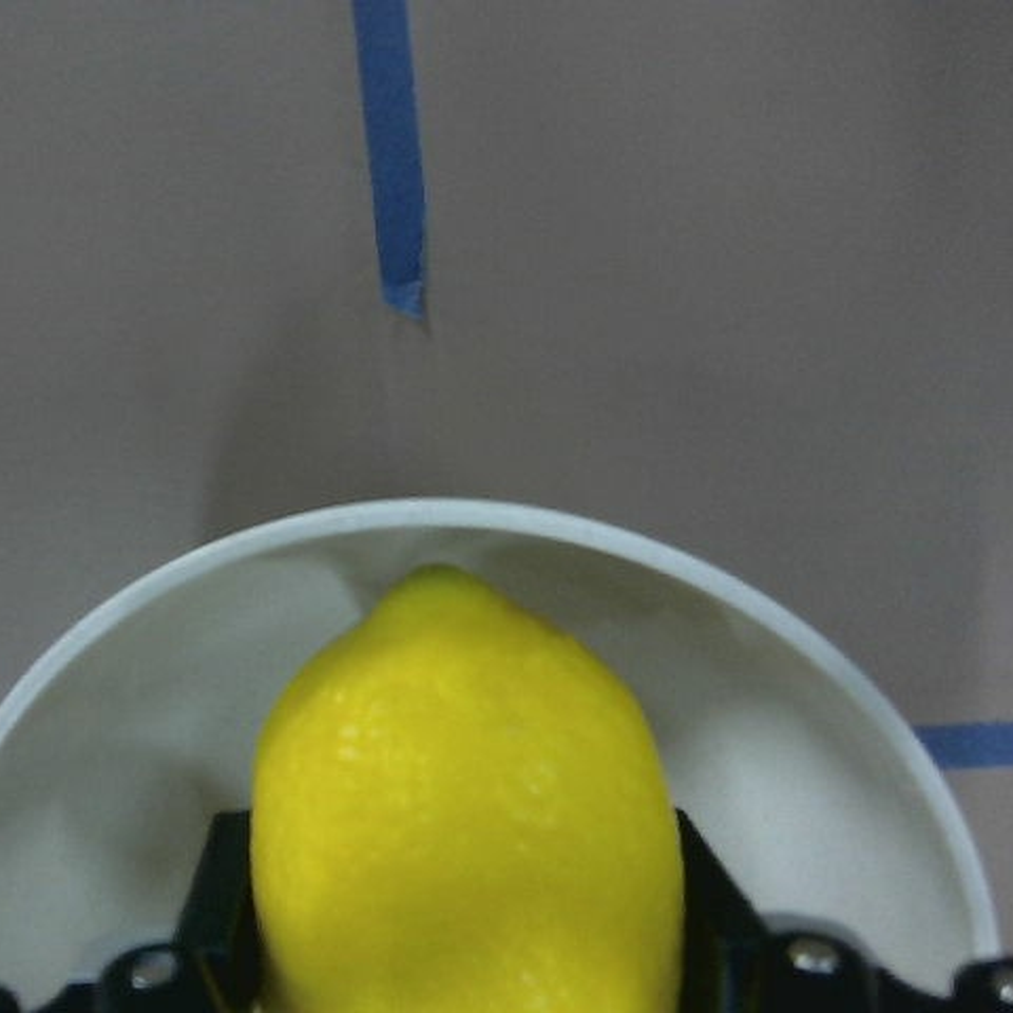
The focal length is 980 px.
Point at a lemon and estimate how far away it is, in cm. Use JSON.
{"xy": [467, 849], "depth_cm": 12.9}
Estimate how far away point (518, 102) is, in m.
0.178
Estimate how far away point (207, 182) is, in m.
0.186
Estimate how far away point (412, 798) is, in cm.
13.2
